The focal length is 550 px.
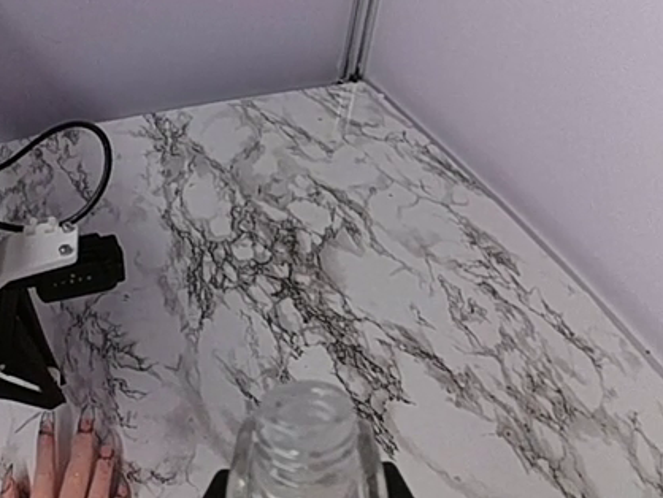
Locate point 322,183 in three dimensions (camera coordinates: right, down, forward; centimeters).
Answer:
(-1.0, -8.0, 66.0)

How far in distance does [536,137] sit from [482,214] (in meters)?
0.119

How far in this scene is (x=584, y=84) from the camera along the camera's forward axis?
21.99 inches

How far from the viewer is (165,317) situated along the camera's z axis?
0.479 metres

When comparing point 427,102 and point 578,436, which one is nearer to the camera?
point 578,436

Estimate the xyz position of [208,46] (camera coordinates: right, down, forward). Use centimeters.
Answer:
(-18.1, -29.9, 75.8)

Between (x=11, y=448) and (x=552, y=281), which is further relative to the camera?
(x=552, y=281)

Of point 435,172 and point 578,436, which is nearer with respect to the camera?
point 578,436

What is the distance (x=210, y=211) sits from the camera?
0.591 metres

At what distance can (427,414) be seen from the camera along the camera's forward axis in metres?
0.452

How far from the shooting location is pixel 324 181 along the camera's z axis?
0.664 metres

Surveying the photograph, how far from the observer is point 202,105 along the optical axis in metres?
0.746

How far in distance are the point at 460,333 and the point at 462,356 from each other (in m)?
0.028

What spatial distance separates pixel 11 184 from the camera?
564mm

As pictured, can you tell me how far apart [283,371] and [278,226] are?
0.184m

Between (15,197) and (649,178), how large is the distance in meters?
0.704

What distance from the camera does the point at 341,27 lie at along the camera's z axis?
863 mm
